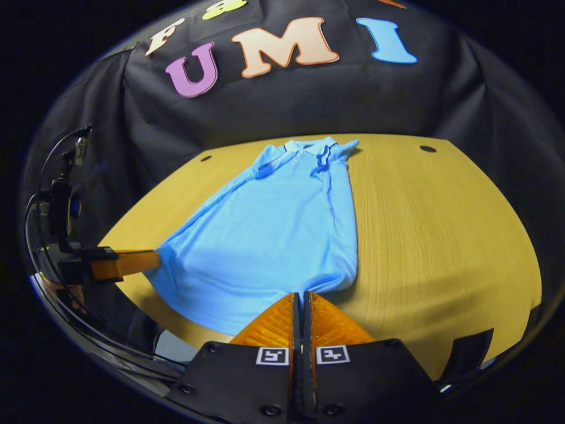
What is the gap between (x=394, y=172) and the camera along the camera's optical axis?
1.170 ft

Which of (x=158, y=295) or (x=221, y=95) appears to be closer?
(x=158, y=295)

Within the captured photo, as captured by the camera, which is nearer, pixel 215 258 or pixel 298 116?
pixel 215 258

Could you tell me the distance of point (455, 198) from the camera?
0.244 m

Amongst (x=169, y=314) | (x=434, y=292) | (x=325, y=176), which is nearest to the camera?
(x=434, y=292)

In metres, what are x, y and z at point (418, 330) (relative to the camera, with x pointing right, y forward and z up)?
(0.139, 0.119, -0.142)

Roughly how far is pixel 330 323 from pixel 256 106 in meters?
0.768

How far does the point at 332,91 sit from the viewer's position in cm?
50.9

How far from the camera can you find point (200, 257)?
283mm

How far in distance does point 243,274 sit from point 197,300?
81mm

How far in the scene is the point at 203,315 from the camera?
19.2cm

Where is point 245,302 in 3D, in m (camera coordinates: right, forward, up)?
(-0.049, 0.206, -0.126)

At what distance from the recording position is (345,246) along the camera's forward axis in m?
0.234

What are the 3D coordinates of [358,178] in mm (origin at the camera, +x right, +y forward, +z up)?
(157, 362, 80)

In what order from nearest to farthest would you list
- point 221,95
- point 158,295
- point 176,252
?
point 158,295 < point 176,252 < point 221,95

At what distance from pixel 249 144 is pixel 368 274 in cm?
71.6

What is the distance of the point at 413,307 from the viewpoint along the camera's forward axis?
14.3cm

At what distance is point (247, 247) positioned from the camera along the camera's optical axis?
283 mm

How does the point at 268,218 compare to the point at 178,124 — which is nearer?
the point at 268,218

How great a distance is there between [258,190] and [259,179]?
0.054 meters

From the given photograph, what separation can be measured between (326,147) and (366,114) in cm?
26.7

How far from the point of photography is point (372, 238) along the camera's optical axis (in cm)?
23.6

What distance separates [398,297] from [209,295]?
238mm
